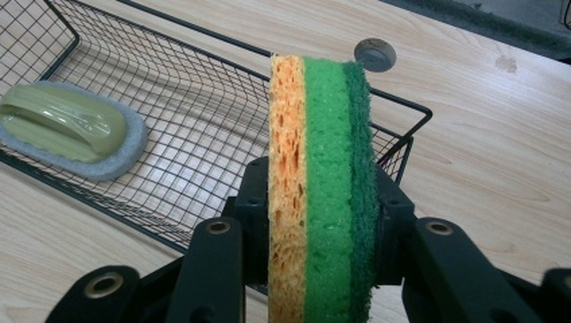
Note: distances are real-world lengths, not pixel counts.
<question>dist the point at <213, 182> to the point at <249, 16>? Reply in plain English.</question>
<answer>About 21.3 centimetres.</answer>
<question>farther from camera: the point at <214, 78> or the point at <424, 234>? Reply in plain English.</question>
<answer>the point at <214, 78></answer>
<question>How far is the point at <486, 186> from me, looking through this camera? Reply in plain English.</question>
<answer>The depth is 28.9 centimetres.</answer>
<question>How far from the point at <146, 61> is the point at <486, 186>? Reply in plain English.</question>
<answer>Just about 38.8 centimetres.</answer>
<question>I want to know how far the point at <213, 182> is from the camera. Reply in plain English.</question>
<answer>Approximately 28.5 centimetres.</answer>
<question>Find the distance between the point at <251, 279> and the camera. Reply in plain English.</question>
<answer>I'd say 7.9 centimetres.</answer>
